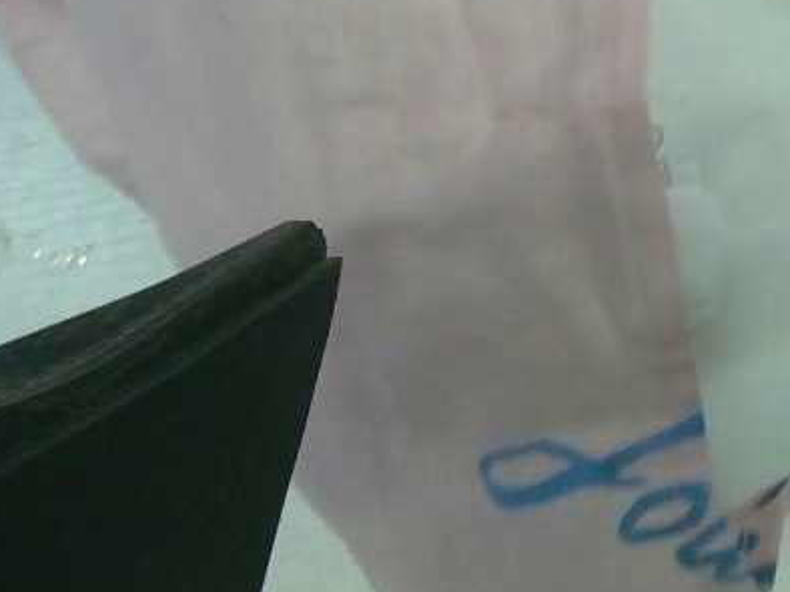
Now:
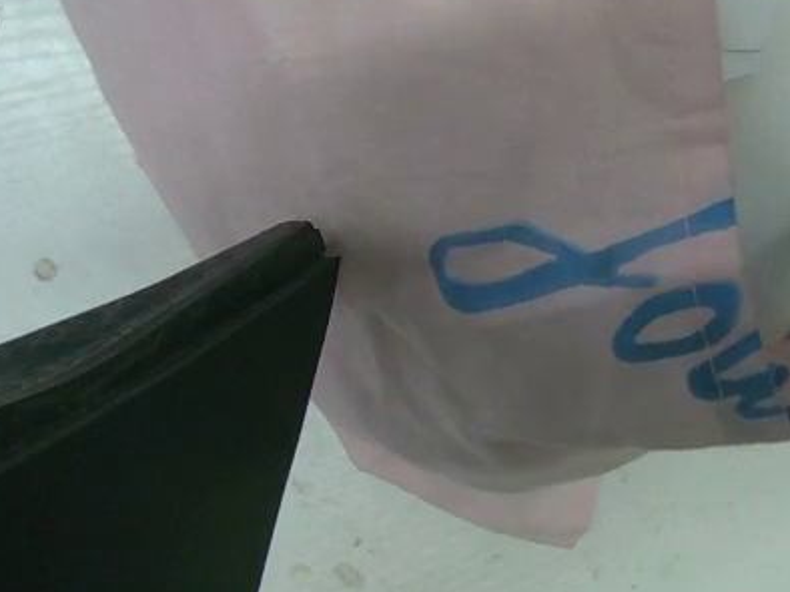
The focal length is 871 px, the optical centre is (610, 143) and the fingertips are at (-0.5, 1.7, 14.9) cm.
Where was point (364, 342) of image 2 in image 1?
[426, 535]
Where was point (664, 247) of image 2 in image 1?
[652, 454]
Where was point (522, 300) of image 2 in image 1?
[548, 497]
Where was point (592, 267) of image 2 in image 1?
[599, 471]
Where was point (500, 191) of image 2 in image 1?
[529, 415]
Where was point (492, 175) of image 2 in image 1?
[522, 403]
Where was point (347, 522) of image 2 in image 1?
out of view
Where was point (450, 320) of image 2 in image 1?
[494, 515]
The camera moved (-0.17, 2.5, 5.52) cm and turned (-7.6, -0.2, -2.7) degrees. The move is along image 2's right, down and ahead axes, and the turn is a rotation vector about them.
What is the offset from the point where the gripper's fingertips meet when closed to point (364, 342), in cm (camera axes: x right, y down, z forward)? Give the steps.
In image 1: (426, 535)
Lens distortion: small
Without the rotation = (426, 535) rotated by (7.6, 0.2, 2.7) degrees = (423, 395)
Shift in x = 423 - 364 = 59 px
Pixels from centre = 423 - 610 = -187 px
Depth = (focal length * move right - pixels from centre * move ahead) / shift = (871 * (-0.17) - (-187) * 5.52) / 59 = (-148.07 - (-1032.24)) / 59 = 884.17 / 59 = 15.0 cm
Right of the camera = (x - centre x) * depth / focal length = (364 - 610) * 15.0 / 871 = -4.2 cm
Down from the camera = (y - centre y) * depth / focal length = (342 - 143) * 15.0 / 871 = 3.4 cm
From the fingertips = (right, down, depth) - fingertips = (-4.2, 3.4, 15.0) - (-0.5, 1.7, 14.9) = (-3.7, 1.7, 0.1) cm
Between the fingers? maybe
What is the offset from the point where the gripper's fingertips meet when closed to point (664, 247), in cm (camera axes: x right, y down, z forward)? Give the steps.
In image 1: (652, 454)
Lens distortion: small
Without the rotation = (652, 454) rotated by (7.6, 0.2, 2.7) degrees = (642, 331)
Shift in y = 331 - 247 = 84 px
Pixels from centre = 331 - 143 = 188 px
Depth = (focal length * move down - pixels from centre * move ahead) / shift = (871 * 2.5 - 188 * 5.52) / 84 = (2177.5 - 1037.76) / 84 = 1139.74 / 84 = 13.6 cm
Right of the camera = (x - centre x) * depth / focal length = (664 - 610) * 13.6 / 871 = 0.8 cm
Down from the camera = (y - centre y) * depth / focal length = (247 - 143) * 13.6 / 871 = 1.6 cm
From the fingertips = (right, down, depth) - fingertips = (0.8, 1.6, 13.6) - (-0.5, 1.7, 14.9) = (1.3, -0.1, -1.3) cm
Between the fingers? maybe
